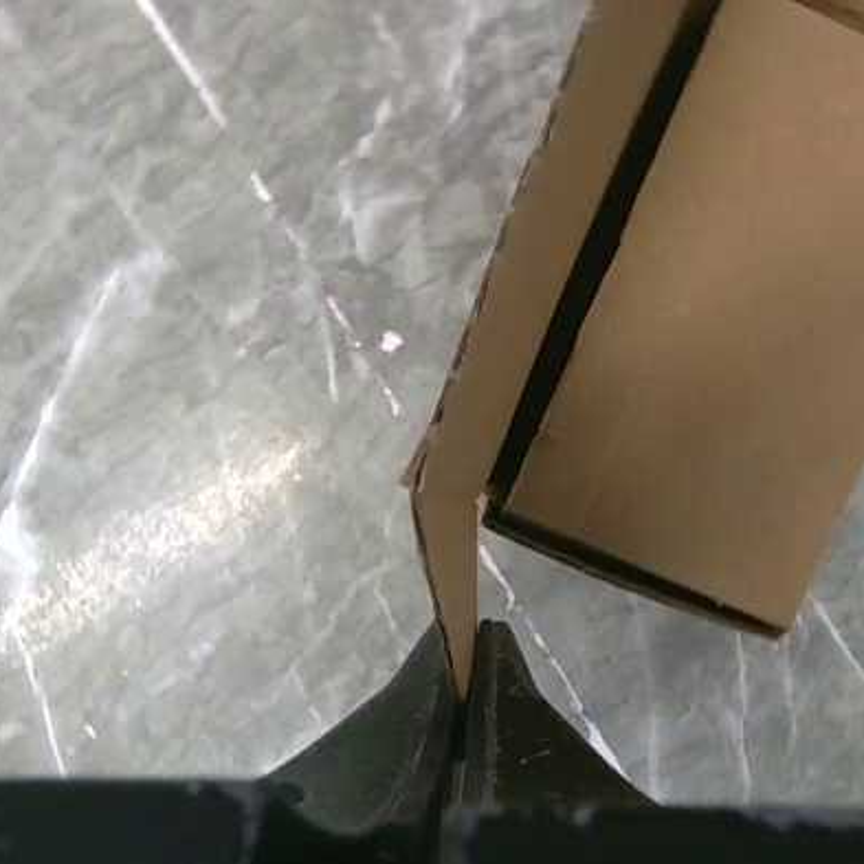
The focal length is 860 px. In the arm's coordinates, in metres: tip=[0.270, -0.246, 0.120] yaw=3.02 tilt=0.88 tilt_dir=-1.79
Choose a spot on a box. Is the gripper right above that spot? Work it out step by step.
Box: at (757, 181)
Spot straight below the gripper: (453, 589)
Gap right in the image ≈ 0.049 m
Gap up in the image ≈ 0.080 m
Image right, in the arm's axes = (cos(yaw), sin(yaw)) = (cos(3.02), sin(3.02)) = (-0.993, 0.121)
Image up, in the arm's axes = (-sin(yaw), cos(yaw)) = (-0.121, -0.993)
Move = gap right * image right + gap up * image up = 0.049 * (-0.993, 0.121) + 0.080 * (-0.121, -0.993) = (-0.058, -0.074) m
Goal = tip + move = (0.270, -0.246) + (-0.058, -0.074) = (0.212, -0.320) m
Length of the move = sqrt((-0.058)^2 + (-0.074)^2) = 0.094 m
Lined up (within 0.02 m)? 0.094 >= 0.02, so no
